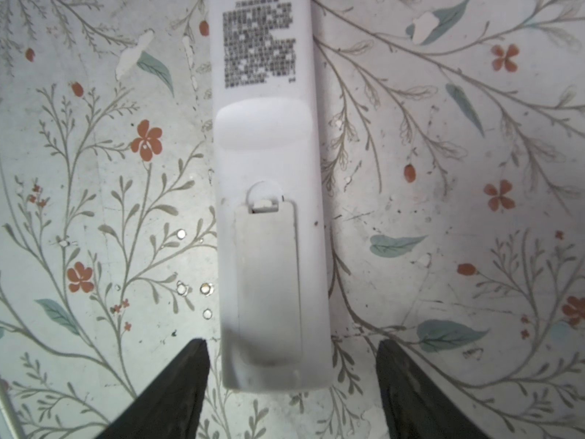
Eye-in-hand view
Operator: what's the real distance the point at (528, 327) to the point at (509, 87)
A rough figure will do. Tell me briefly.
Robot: approx 4 inches
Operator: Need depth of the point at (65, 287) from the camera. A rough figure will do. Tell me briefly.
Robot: It's 5 inches away.
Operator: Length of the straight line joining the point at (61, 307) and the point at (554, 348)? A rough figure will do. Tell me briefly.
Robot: I get 10 inches.
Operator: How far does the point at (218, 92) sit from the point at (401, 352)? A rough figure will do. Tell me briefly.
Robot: I get 5 inches.
